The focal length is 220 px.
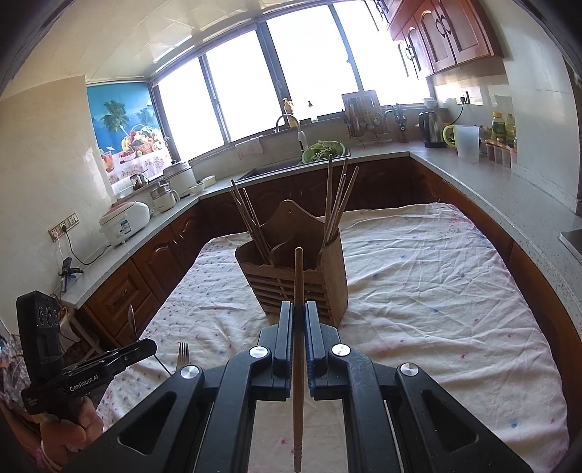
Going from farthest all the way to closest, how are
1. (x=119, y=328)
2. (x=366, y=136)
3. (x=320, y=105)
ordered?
(x=320, y=105), (x=366, y=136), (x=119, y=328)

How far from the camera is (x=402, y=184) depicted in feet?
3.804

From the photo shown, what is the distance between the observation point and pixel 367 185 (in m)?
1.219

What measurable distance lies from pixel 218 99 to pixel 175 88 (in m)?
0.593

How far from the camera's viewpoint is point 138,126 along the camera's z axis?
5.054 ft

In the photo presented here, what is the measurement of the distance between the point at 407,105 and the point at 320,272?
185.4cm

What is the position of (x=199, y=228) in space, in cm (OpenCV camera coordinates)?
(-67.4, -14.8, 147.4)

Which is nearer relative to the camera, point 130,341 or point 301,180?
point 130,341

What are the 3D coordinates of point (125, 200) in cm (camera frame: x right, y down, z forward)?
(-132.1, -38.4, 134.2)

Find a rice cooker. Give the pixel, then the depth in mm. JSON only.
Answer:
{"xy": [124, 224], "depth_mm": 1040}

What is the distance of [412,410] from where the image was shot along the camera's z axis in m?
0.046

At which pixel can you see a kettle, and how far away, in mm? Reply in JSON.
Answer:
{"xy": [431, 129], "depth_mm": 982}

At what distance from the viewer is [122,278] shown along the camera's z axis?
84.5 cm

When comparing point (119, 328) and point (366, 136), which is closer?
point (119, 328)

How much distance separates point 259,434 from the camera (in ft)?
0.665

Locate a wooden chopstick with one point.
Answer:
(298,277)

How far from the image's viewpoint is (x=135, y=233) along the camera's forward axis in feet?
3.757

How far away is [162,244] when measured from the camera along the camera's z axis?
113.6 centimetres

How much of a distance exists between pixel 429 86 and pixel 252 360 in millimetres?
2181

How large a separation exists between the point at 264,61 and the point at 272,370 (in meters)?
2.235
